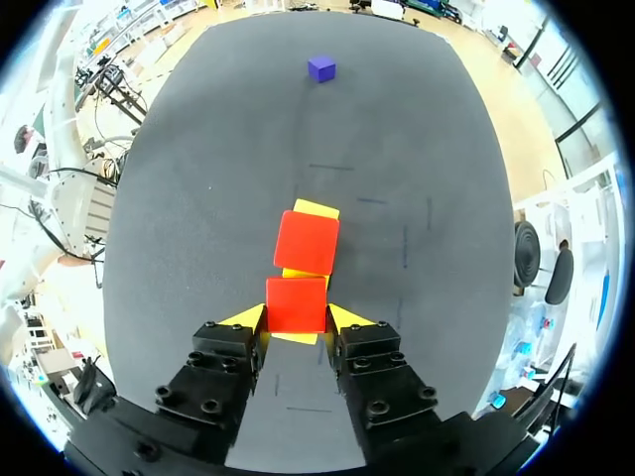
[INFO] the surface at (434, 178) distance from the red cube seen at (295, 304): 23.4 cm
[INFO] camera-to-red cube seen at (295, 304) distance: 9.9 cm
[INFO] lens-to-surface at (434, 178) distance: 22.3 cm
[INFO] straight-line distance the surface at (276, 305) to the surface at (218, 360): 4.2 cm
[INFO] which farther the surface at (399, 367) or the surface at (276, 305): the surface at (276, 305)
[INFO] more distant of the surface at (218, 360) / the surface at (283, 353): the surface at (283, 353)
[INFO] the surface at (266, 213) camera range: 23.3 cm
